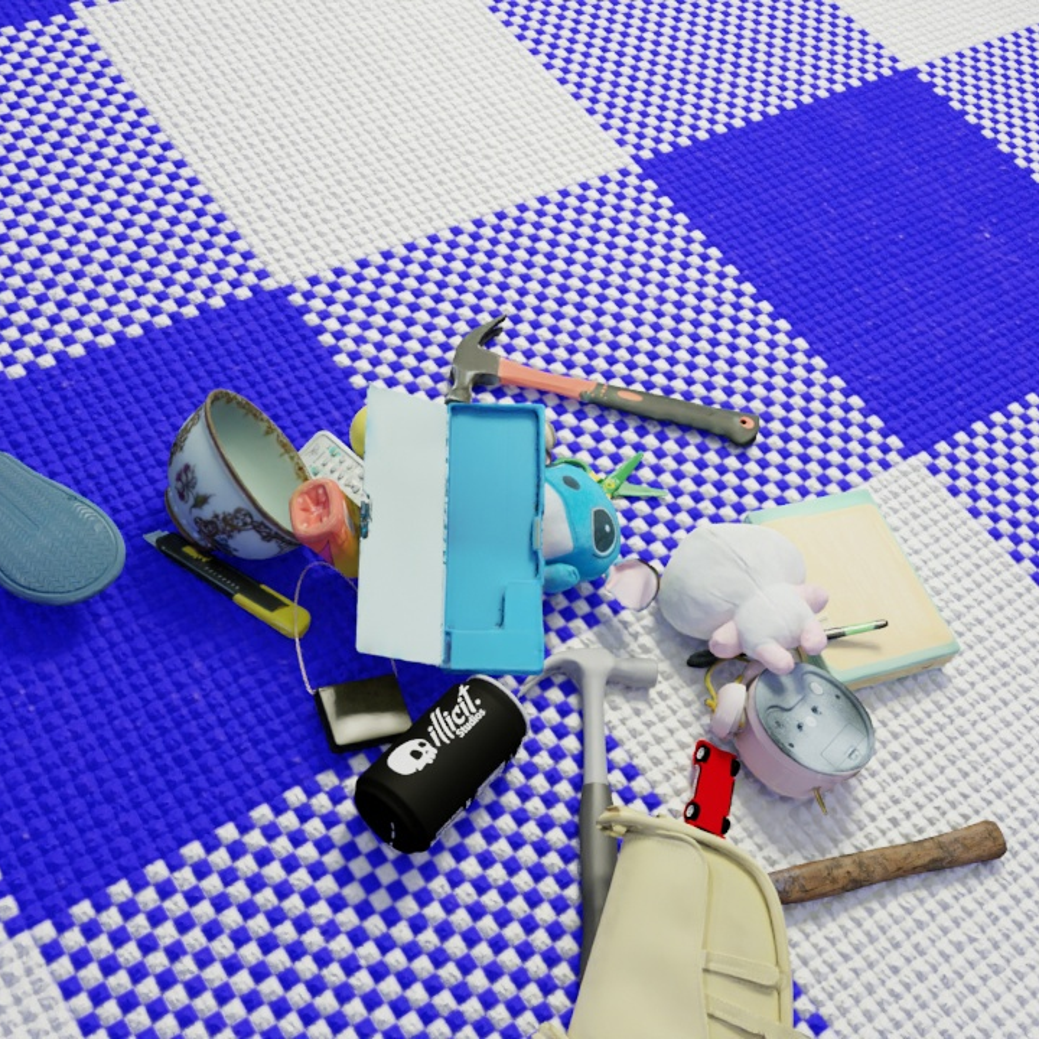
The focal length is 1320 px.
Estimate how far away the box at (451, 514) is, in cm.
115.2
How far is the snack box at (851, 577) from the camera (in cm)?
128.6
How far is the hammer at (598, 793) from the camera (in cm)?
111.9
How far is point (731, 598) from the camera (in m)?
1.157
